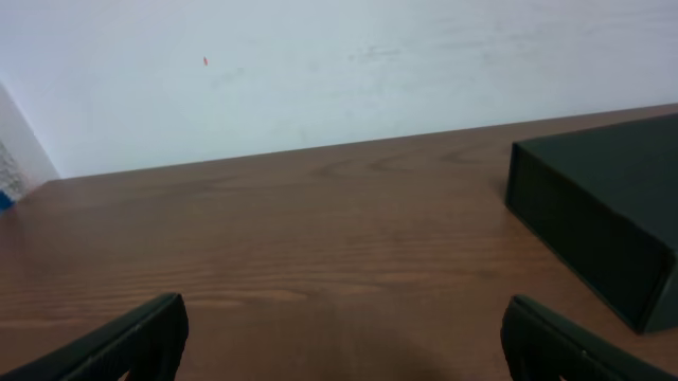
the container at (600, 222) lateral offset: 20.5 cm to the right
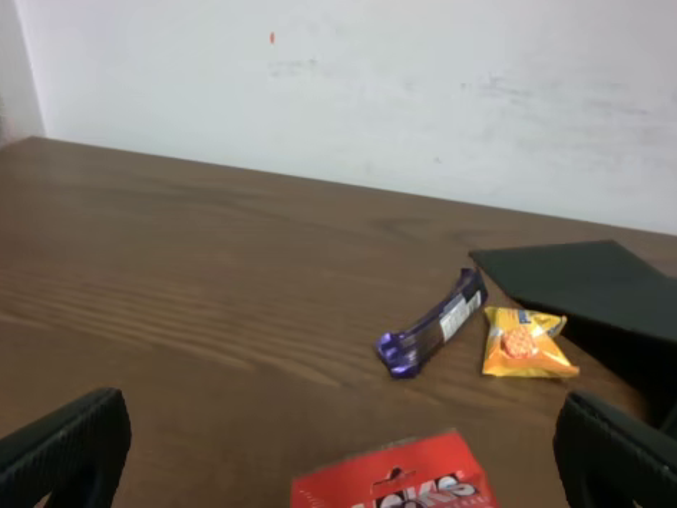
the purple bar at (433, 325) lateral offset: 6.9 cm to the right
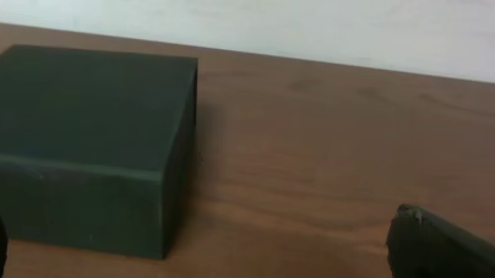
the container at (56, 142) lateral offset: 9.7 cm to the left
